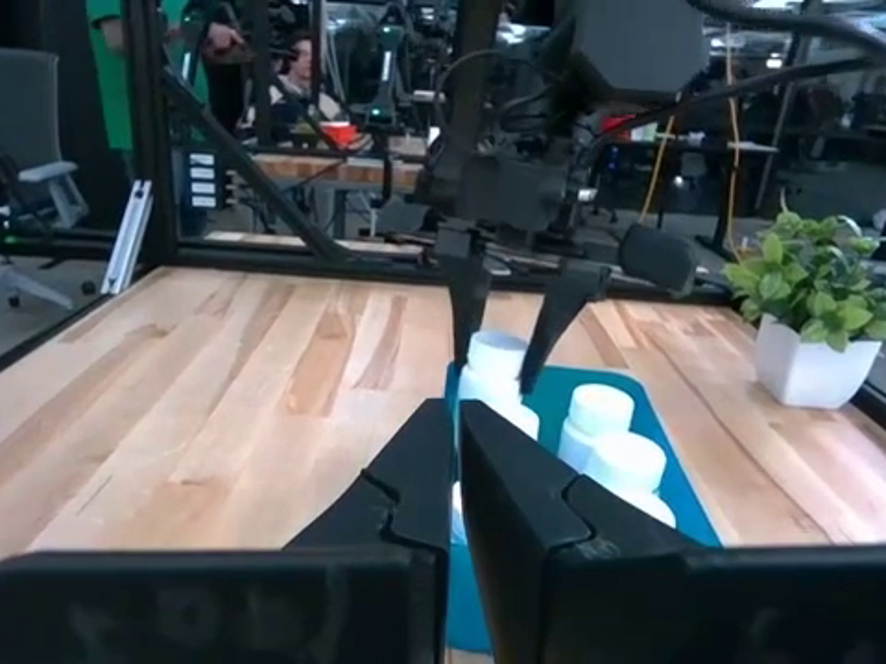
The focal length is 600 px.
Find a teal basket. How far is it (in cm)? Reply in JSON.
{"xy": [558, 380], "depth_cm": 46.0}
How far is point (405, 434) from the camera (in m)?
0.089
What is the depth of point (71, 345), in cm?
53.5
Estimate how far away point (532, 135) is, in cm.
31.7
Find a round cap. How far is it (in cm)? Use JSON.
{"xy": [600, 404], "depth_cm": 30.6}
